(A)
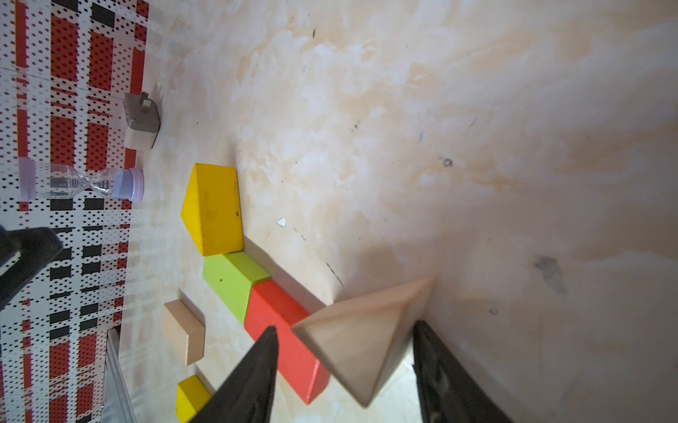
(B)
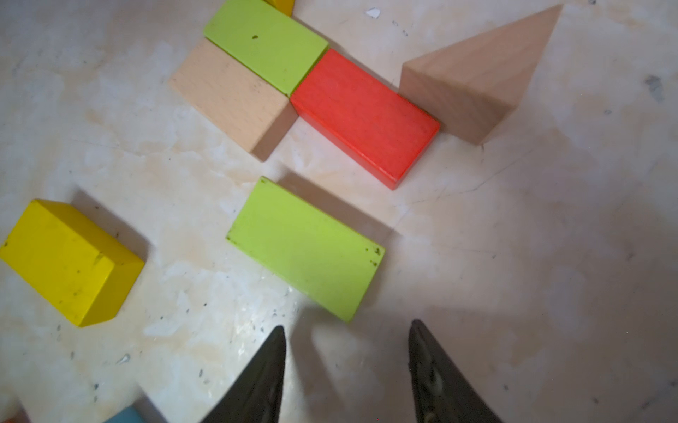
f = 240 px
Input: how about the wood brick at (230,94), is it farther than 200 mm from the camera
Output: No
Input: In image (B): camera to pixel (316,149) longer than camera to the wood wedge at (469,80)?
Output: Yes
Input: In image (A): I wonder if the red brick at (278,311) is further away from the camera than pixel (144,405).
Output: No
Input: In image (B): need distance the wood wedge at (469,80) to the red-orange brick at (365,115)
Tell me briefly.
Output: roughly 39 mm
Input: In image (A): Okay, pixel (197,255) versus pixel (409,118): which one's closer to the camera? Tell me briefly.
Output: Should be pixel (409,118).
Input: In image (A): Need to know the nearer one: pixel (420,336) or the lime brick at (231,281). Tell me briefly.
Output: Looks like pixel (420,336).
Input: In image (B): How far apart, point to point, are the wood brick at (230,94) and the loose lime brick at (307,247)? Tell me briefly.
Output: My estimate is 76 mm.
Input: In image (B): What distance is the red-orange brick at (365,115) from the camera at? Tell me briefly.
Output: About 99 mm from the camera.
